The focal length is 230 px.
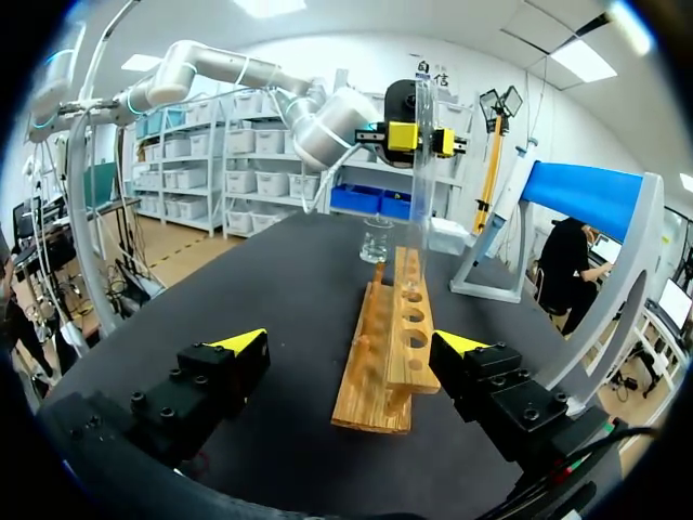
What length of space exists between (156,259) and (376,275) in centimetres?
240.9

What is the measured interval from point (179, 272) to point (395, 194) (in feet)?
7.08

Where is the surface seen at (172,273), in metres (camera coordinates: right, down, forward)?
(-1.544, 0.178, 1.532)

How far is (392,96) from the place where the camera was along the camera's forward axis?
0.768ft

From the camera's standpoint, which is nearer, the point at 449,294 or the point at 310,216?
the point at 449,294

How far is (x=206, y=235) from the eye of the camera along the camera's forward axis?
2350mm

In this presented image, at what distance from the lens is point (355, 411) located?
0.16 metres

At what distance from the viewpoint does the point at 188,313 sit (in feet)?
0.81

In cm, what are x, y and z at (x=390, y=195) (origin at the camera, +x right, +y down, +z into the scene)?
(37.9, -55.5, 214.1)

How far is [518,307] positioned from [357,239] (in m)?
0.42

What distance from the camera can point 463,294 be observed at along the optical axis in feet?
1.29

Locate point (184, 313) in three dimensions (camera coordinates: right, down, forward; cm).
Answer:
(-22.9, 8.3, 24.5)

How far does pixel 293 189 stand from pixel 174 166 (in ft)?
7.61

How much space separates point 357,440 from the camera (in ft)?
0.47

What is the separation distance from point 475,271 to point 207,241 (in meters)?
2.60

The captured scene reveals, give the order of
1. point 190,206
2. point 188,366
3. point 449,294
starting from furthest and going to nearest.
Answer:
point 190,206, point 449,294, point 188,366

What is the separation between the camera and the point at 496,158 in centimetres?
148.1

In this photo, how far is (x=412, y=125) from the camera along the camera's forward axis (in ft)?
0.50

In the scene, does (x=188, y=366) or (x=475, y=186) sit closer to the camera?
(x=188, y=366)

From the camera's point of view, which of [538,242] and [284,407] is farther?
[538,242]

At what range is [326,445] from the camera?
136 millimetres

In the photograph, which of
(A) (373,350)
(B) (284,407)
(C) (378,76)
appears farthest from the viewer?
(C) (378,76)

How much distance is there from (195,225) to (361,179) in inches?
83.44
